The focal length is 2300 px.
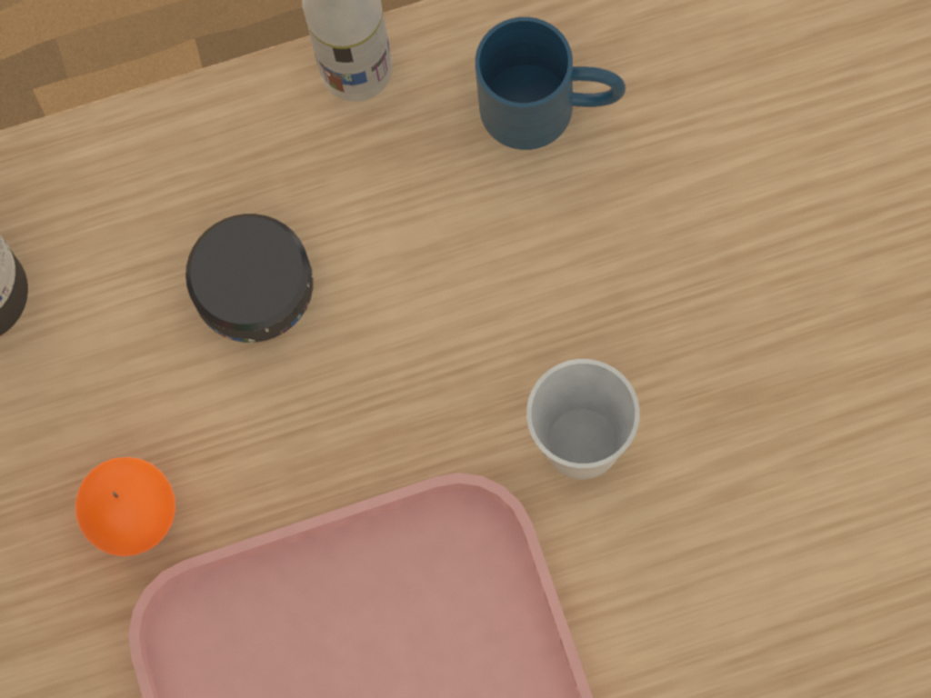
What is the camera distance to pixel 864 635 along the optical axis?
1.51 meters

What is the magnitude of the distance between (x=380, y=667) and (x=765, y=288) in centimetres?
37.0

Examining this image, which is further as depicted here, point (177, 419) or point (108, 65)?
point (108, 65)

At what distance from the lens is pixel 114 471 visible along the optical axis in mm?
1506

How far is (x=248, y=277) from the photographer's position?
5.127 feet

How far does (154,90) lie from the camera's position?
64.68 inches

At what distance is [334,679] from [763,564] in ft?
0.97

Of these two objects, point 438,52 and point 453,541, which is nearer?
point 453,541

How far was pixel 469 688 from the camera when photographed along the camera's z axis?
150.9 cm

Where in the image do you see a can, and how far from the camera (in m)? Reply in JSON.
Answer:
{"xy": [249, 277], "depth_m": 1.563}

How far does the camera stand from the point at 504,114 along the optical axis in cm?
156.1

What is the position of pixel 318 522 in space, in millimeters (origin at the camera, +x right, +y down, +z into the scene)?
(-97, 115, 1523)

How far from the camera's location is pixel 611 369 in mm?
1488

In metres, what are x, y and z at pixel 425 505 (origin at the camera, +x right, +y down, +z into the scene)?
(-0.027, 0.106, 1.545)

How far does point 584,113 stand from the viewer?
162.3cm

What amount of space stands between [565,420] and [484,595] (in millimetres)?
132

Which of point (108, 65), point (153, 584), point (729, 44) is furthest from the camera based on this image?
point (108, 65)

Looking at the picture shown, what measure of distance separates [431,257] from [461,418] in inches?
4.64
